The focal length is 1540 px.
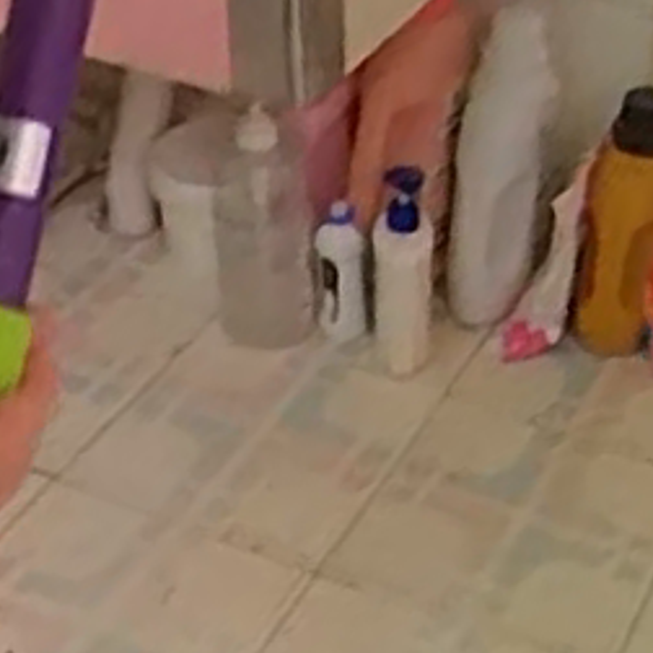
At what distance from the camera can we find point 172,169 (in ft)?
4.565

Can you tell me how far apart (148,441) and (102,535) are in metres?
0.219

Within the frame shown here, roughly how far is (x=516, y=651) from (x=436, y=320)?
0.365 metres

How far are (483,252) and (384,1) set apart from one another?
0.278 meters

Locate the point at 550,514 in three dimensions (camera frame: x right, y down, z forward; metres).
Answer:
(0.178, 0.150, 1.217)

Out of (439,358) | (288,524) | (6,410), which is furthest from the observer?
(439,358)

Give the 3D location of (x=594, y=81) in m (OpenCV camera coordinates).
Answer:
(0.238, -0.218, 1.365)

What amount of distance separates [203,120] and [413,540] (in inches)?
16.47

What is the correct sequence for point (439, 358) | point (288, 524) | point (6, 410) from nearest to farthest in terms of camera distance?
point (6, 410), point (288, 524), point (439, 358)

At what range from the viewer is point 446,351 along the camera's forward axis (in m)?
1.358

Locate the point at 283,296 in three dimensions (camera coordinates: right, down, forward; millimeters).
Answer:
(-37, -26, 1384)

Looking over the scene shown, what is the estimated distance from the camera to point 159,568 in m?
1.181

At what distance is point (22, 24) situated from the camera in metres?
0.490

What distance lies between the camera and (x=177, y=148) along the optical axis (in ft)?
4.568

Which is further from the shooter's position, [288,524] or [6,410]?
[288,524]

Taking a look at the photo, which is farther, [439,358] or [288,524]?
[439,358]

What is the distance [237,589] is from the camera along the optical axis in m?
1.163

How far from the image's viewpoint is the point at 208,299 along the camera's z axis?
1.433 metres

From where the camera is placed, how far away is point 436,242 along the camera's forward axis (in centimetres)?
137.8

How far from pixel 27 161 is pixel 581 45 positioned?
961 mm

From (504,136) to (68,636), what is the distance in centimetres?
57.0

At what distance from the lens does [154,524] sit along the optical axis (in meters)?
1.226

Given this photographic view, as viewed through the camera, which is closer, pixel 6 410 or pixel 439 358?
pixel 6 410
